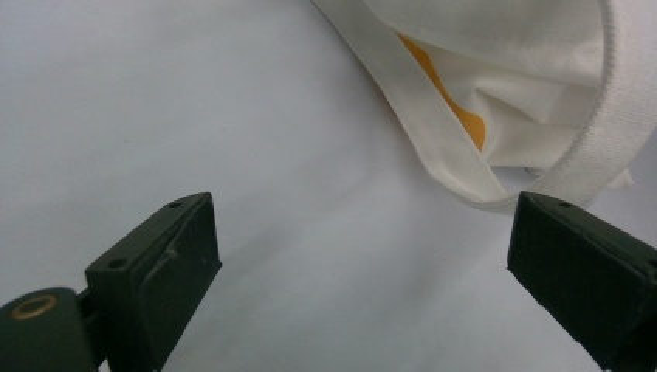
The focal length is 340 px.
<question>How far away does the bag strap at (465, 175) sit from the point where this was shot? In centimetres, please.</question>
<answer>14.1 centimetres.</answer>
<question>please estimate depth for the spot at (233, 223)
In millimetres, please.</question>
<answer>145 millimetres.</answer>
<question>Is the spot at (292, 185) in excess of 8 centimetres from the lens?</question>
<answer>Yep.</answer>
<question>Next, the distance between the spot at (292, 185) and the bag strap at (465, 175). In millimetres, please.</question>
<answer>77 millimetres.</answer>
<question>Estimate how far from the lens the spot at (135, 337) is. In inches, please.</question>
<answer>2.4 inches.</answer>
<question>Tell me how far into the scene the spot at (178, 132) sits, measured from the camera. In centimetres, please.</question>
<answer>15.0 centimetres.</answer>
